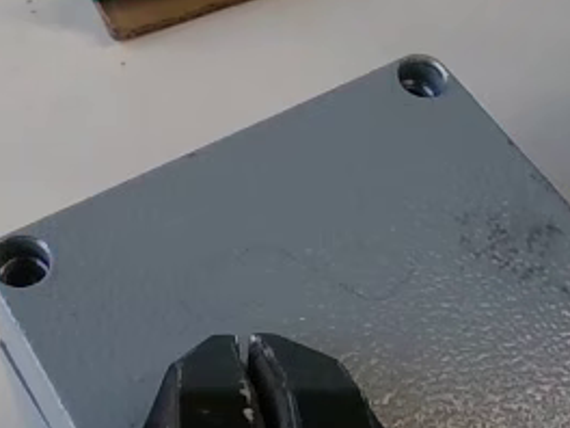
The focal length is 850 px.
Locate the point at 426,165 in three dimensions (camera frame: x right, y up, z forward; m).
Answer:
(0.020, 0.007, 0.127)

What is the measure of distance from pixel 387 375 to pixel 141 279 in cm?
3.4

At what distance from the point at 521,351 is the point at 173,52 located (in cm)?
12.3

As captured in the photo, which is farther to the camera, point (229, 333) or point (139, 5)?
point (139, 5)

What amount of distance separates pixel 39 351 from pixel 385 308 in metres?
0.04

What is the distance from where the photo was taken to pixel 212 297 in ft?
0.36

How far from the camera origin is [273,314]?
111 millimetres

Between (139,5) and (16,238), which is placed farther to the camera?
(139,5)

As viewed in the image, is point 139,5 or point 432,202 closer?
point 432,202

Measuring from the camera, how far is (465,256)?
120 mm

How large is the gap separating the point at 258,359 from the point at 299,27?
0.14 metres

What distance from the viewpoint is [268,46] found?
0.21 metres

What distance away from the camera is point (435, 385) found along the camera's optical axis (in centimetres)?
10.8

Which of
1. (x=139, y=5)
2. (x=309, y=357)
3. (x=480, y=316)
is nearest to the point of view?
(x=309, y=357)

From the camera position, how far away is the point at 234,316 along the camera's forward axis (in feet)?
0.36

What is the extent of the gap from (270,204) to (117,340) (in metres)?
0.03

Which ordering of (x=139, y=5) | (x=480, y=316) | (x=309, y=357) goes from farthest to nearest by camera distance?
(x=139, y=5)
(x=480, y=316)
(x=309, y=357)

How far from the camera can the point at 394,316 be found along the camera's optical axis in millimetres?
113

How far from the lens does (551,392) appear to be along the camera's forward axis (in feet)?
0.36

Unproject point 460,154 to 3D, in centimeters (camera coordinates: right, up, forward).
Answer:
(2.5, 0.8, 13.0)

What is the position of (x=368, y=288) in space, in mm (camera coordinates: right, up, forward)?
(11, -10, 115)

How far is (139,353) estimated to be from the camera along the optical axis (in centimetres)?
10.5
